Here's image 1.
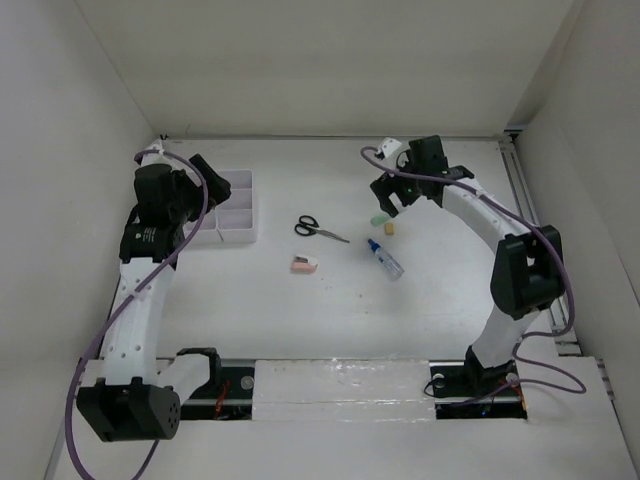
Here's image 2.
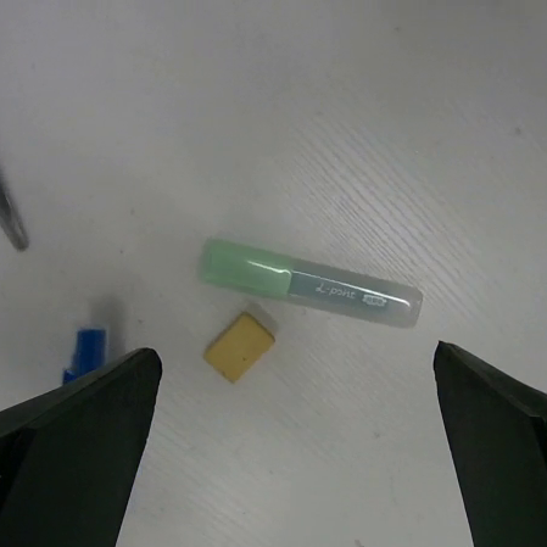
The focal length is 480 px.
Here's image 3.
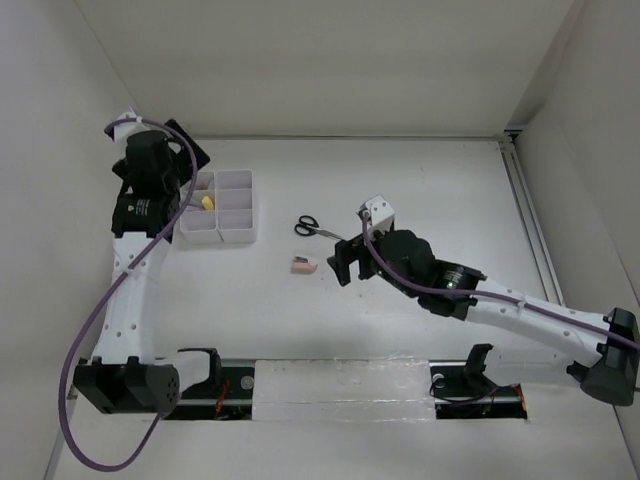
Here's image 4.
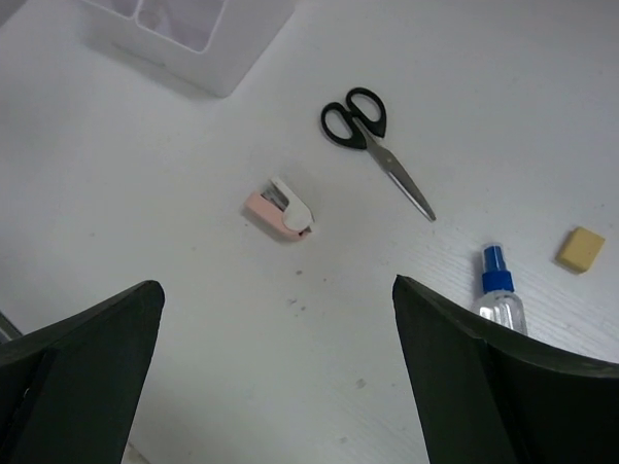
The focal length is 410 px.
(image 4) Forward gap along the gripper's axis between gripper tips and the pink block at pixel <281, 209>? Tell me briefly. 17.6 cm.
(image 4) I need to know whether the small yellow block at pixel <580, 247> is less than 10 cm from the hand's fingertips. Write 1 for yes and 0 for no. 0
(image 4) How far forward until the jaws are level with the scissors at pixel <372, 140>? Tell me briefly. Looks like 24.4 cm.
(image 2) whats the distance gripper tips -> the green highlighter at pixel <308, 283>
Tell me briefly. Estimated at 10.3 cm.
